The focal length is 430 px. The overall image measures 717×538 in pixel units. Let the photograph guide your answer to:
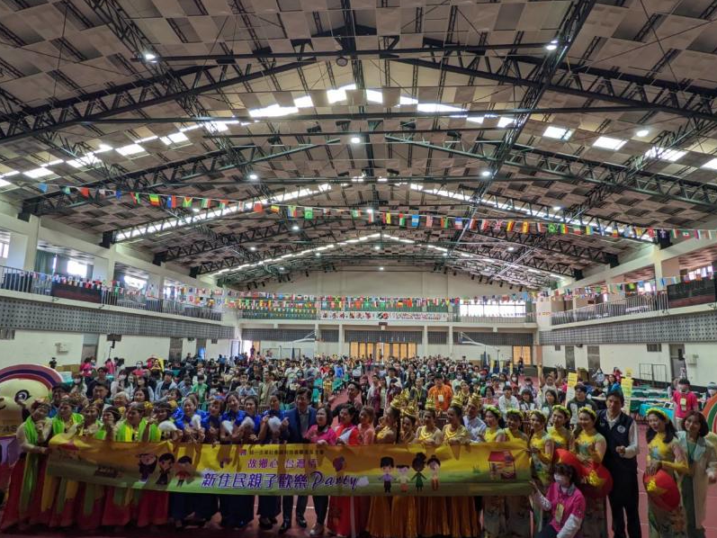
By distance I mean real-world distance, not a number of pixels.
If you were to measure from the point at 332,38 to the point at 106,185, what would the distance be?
992 centimetres

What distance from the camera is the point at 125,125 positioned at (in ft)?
37.6

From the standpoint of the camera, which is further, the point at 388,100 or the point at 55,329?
the point at 55,329

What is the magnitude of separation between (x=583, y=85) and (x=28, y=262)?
18234mm

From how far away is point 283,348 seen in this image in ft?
102

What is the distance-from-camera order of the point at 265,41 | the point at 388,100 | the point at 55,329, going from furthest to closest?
the point at 55,329 → the point at 388,100 → the point at 265,41

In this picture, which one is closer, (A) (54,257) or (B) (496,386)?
(B) (496,386)

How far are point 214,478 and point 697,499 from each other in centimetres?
449

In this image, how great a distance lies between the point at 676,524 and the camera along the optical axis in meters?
3.49

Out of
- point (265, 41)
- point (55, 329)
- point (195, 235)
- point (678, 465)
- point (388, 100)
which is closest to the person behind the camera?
point (678, 465)

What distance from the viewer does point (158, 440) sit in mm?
4588

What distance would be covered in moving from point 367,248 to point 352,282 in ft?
19.7

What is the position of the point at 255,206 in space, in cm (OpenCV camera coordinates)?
(-307, -185, 1295)

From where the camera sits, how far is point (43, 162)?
1300 cm

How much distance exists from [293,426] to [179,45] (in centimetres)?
811

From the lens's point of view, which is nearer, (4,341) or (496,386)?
(496,386)

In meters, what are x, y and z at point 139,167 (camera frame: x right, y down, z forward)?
(-7.06, -3.25, 14.10)

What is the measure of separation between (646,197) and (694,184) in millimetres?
1338

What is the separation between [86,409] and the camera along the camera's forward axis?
188 inches

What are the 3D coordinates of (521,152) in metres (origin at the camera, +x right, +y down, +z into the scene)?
(5.15, -3.66, 13.49)

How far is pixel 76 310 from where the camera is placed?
1781cm

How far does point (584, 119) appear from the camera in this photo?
10639 mm

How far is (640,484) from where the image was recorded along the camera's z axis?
6340mm
